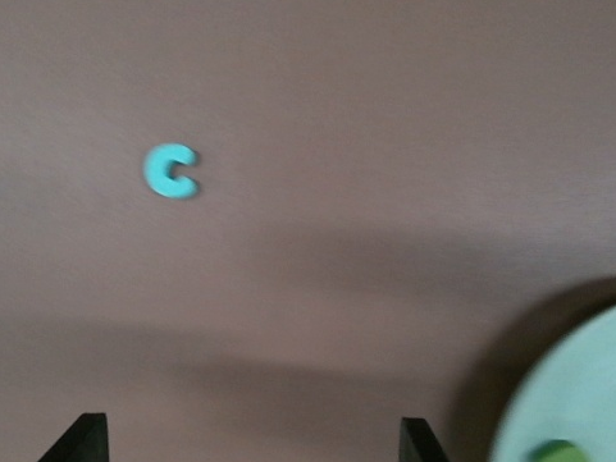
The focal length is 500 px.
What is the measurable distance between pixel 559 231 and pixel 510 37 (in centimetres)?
9.8

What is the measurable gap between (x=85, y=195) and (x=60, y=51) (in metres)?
0.07

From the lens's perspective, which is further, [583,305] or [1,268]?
[583,305]

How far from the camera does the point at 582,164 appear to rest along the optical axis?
25.4 cm

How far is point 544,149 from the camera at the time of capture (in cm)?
25.3

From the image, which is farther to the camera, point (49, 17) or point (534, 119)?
point (534, 119)

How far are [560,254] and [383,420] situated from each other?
12.3 centimetres

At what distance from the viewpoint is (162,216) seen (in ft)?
0.78

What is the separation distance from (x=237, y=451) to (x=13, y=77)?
213mm

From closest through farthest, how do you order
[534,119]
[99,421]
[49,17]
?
[99,421] < [49,17] < [534,119]

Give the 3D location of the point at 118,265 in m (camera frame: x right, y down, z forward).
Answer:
(-0.093, 0.017, 0.238)

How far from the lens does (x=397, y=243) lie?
0.25 m

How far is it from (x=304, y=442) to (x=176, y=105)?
0.18 metres

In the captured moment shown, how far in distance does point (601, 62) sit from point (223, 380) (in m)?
0.24

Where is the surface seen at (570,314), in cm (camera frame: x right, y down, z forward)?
(13.3, 4.3, 25.6)

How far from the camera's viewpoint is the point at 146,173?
23.5 cm

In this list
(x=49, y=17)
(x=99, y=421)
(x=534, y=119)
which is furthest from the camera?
(x=534, y=119)

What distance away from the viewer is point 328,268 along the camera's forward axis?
24.6 centimetres

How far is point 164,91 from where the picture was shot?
0.24m

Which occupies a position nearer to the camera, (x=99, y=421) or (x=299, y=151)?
(x=99, y=421)

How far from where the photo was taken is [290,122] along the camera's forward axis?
0.24m

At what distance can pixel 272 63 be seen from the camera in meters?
0.24

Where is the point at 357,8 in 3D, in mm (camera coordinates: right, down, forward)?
(24, -107, 243)
